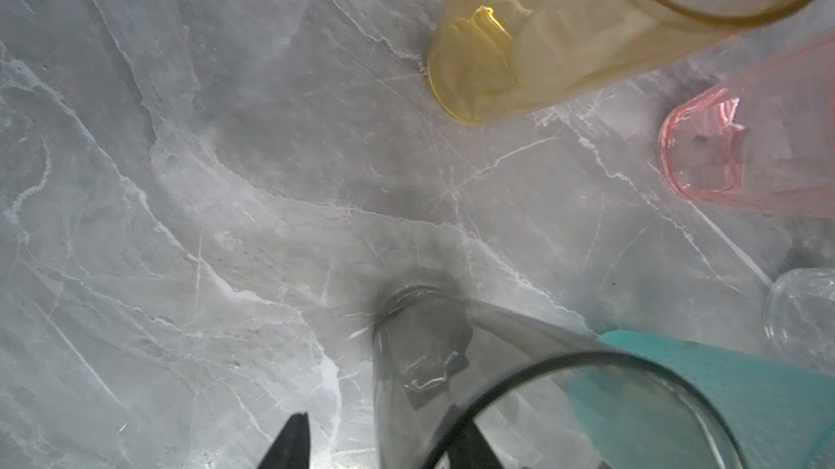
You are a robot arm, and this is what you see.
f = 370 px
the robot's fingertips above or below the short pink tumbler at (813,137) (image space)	below
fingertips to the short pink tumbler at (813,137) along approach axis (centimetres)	8.6
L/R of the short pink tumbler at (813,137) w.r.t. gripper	right
